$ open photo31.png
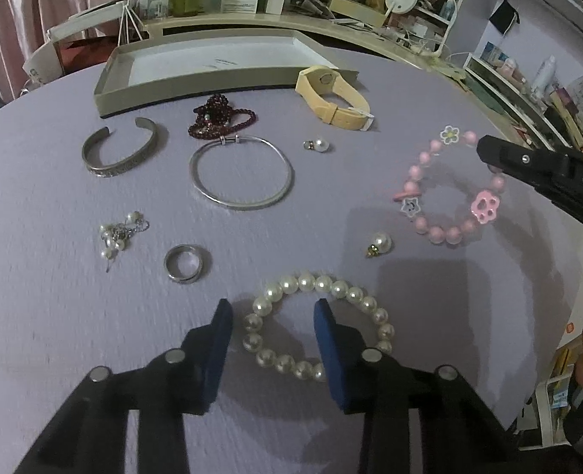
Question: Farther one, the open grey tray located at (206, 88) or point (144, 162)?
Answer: the open grey tray located at (206, 88)

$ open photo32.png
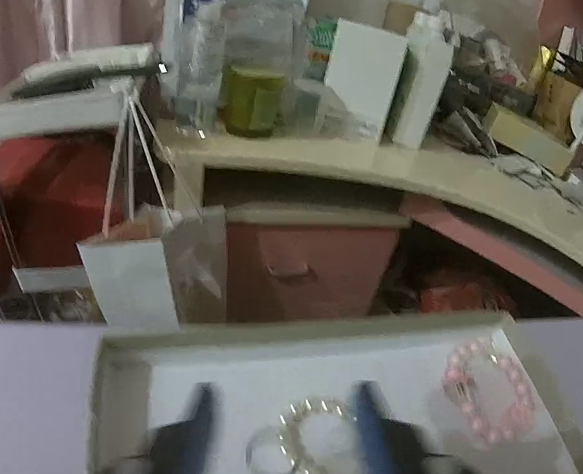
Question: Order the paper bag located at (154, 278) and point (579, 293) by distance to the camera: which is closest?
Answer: the paper bag located at (154, 278)

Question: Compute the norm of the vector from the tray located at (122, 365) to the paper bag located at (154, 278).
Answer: 10.2 in

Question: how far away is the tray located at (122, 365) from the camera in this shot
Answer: 8.1 in

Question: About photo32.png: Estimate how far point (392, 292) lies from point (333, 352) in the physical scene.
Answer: 28.9 in

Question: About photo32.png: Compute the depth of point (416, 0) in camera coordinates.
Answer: 31.0 in

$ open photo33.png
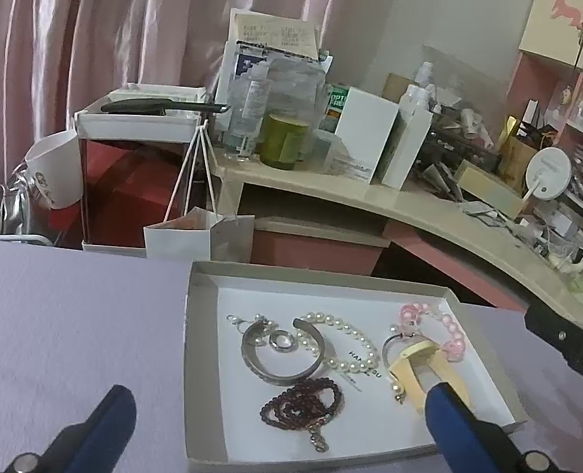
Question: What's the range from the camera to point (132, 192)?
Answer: 22.8 in

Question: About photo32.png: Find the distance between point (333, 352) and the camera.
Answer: 9.7 in

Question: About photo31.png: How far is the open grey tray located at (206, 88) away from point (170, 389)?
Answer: 10.0 in

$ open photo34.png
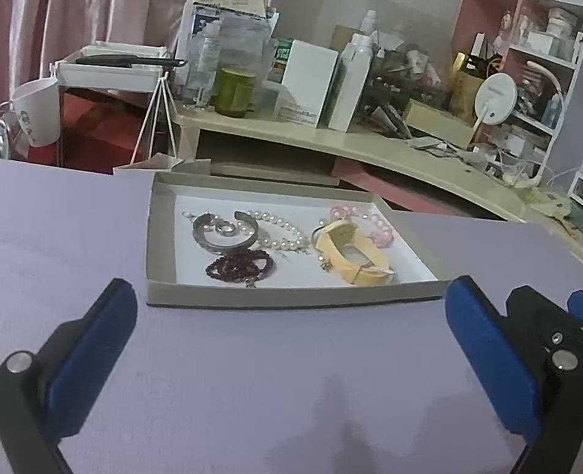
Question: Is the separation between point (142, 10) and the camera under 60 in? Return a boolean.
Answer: true

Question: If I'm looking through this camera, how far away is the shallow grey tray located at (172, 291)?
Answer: 10.8 in

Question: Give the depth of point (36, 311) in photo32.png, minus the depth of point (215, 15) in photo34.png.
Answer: -7.5 in

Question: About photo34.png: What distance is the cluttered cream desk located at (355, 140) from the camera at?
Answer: 34.4 in

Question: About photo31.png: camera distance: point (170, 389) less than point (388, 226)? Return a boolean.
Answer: true

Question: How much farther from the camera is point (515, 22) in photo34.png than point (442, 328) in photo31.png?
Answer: 28.8 in

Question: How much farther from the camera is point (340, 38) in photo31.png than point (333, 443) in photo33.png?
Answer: 14.2 in

